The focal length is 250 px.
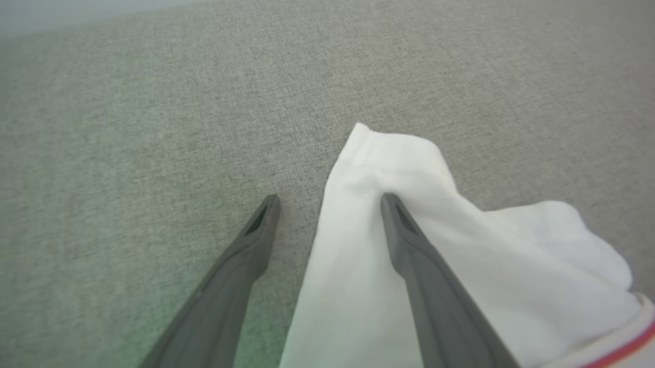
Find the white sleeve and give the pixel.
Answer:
(511,255)

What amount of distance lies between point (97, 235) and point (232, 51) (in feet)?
0.349

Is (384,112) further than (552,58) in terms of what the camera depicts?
No

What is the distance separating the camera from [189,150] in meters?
0.108

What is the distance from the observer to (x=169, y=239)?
92 mm

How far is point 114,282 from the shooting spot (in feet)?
0.278

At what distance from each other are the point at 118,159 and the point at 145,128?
1.8 cm

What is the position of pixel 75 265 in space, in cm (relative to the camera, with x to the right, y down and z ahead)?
(-9.2, 2.6, 8.5)

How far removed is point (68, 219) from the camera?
8.9 centimetres

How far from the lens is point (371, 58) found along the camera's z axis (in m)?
0.143

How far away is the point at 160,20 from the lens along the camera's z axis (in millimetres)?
130

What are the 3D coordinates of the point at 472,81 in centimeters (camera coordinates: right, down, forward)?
(8.3, -6.5, 14.1)

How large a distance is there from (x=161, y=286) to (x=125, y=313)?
0.014 m

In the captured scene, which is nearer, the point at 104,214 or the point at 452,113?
the point at 104,214

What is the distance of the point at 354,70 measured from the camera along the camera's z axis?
0.138 meters

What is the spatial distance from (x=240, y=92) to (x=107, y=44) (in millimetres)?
74

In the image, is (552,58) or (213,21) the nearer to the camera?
(213,21)

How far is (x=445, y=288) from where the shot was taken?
0.067m
